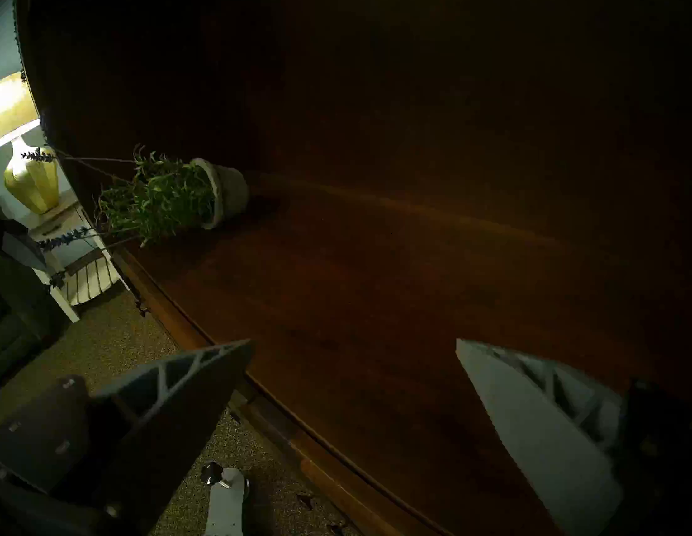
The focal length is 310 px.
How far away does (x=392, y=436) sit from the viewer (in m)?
0.176

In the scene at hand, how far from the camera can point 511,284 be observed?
254mm

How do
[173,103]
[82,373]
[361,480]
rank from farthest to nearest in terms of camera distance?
1. [82,373]
2. [173,103]
3. [361,480]

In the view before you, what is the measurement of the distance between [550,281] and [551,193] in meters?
0.090

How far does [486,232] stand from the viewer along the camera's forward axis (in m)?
0.321

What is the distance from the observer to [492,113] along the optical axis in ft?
0.878

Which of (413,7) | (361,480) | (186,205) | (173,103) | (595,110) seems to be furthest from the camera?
(173,103)

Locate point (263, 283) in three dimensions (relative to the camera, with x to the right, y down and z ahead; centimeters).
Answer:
(-8.6, 1.6, 31.4)

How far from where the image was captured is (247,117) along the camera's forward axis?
0.521 m

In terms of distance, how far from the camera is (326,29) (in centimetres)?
32.8

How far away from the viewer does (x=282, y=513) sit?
0.748 m

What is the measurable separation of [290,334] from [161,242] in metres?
0.302

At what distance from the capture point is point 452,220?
34.9 cm

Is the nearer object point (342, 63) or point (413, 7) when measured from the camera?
point (413, 7)

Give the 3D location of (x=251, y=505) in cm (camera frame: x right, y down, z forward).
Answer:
(-27.0, 67.1, 77.3)

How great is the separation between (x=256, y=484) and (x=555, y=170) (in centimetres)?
102.4

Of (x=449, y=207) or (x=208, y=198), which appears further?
(x=208, y=198)

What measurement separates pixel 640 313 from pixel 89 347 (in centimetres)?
199.5

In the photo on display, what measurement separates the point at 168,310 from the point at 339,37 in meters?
0.363

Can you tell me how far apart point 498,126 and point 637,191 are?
138 millimetres

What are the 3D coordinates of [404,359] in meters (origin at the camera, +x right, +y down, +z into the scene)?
(0.042, 0.066, 0.217)

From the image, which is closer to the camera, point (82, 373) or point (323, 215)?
point (323, 215)

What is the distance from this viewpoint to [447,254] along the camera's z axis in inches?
11.89
